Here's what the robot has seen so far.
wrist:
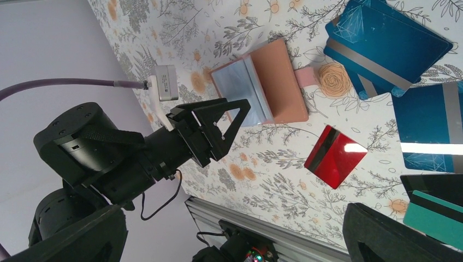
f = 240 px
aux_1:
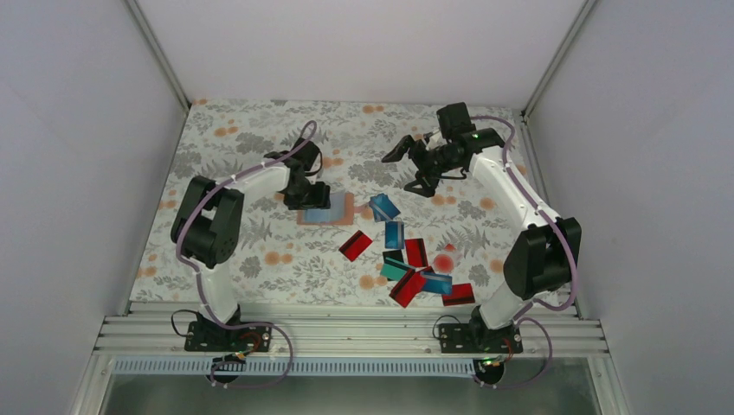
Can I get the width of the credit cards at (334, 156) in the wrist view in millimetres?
54
